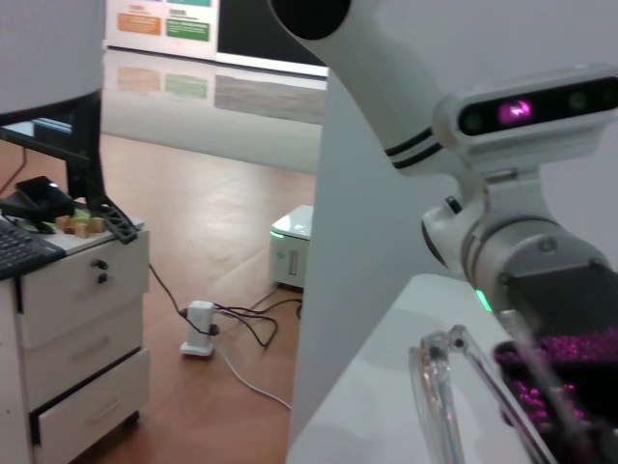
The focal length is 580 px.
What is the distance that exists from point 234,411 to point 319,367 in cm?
73.9

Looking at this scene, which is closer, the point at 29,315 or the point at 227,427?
the point at 29,315

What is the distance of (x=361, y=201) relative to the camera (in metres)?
0.775

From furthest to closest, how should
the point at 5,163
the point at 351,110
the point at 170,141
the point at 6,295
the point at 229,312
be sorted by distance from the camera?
the point at 170,141 > the point at 5,163 > the point at 229,312 > the point at 6,295 > the point at 351,110

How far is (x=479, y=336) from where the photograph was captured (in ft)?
1.963

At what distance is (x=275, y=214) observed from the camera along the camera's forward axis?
3.008 metres

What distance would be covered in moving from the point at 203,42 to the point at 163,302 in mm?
4363

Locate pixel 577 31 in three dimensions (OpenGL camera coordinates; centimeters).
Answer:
(27.0, 20.9, -60.7)

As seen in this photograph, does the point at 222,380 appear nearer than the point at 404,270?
No

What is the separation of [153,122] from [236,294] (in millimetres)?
2548

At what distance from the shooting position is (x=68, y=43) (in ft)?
0.806

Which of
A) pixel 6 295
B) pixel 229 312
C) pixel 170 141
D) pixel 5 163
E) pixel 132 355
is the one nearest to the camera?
pixel 6 295

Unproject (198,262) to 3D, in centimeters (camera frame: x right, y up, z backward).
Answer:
(-47.5, -11.2, -237.1)

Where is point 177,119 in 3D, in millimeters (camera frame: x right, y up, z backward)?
(-1057, 882, -4486)

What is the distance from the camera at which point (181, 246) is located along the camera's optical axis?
2489 millimetres

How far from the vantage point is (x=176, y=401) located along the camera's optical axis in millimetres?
1560

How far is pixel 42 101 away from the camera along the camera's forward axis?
0.239 meters

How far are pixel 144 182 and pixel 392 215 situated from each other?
2.664 m

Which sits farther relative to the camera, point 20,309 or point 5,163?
point 5,163

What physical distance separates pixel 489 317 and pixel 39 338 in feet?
2.893

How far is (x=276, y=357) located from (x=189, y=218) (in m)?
1.181

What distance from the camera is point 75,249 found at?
116.9 cm

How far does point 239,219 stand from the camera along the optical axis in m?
2.868
